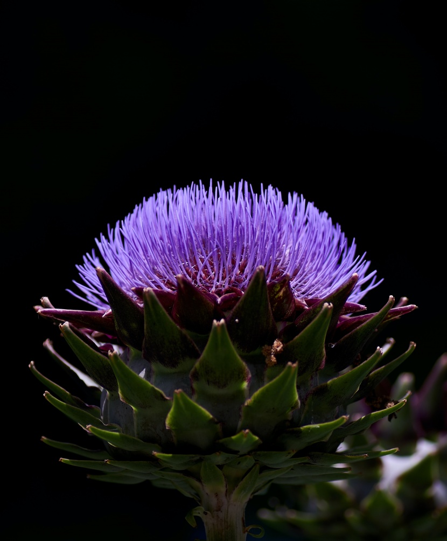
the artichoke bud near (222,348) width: 4.7 inches
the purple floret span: 3.8 inches
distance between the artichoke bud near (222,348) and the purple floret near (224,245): 1.7 inches
